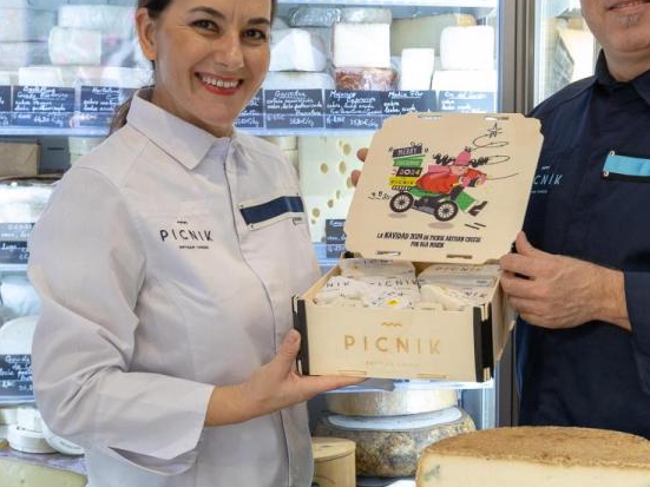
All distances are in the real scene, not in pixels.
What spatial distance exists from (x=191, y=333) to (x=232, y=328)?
0.06 metres

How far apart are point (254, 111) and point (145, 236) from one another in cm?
114

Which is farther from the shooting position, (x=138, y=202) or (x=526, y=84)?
(x=526, y=84)

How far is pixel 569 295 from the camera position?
53.6 inches

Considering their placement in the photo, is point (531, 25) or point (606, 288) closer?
point (606, 288)

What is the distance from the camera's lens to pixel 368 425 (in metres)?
2.59

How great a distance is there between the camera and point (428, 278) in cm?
139

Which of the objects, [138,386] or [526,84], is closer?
[138,386]

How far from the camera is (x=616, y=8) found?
4.98 feet

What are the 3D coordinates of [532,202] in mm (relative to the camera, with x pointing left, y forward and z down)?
(-350, 1654, -70)

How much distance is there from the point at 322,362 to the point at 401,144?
0.39 m

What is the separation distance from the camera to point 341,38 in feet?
8.60

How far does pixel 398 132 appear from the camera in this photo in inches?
60.6

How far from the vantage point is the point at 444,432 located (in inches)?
102

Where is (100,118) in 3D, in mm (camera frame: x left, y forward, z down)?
(541, 2491, -303)

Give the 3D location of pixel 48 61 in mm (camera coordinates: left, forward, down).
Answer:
(699, 2628, -462)

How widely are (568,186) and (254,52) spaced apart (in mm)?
540

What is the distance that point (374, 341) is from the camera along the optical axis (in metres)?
1.29

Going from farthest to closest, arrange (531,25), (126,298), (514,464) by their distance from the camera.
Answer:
1. (531,25)
2. (126,298)
3. (514,464)

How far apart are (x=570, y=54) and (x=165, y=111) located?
1297 mm

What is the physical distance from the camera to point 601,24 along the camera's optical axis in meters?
1.55

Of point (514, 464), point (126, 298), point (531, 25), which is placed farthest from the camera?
point (531, 25)

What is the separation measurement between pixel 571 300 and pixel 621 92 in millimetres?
412
